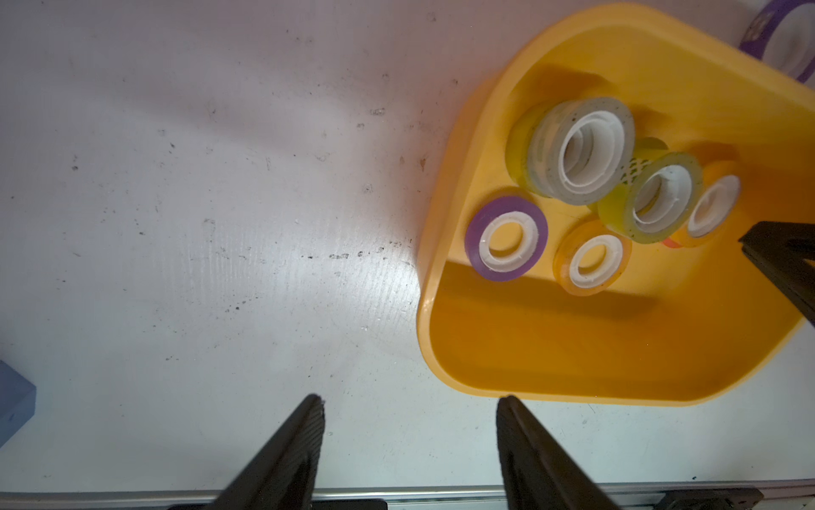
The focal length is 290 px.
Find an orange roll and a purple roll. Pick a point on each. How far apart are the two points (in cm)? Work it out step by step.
Orange roll: at (563, 260), depth ≈ 19.8 cm
Purple roll: at (479, 230), depth ≈ 17.7 cm
Difference across the image ≈ 6.6 cm
Depth difference = 19.8 - 17.7 = 2.1 cm
Total distance = √(difference across the image² + depth difference²) = √(6.6² + 2.1²) = 6.9 cm
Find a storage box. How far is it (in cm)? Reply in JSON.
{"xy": [529, 353], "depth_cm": 18.7}
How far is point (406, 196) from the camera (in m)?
0.171
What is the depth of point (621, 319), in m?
0.238
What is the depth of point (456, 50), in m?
0.145
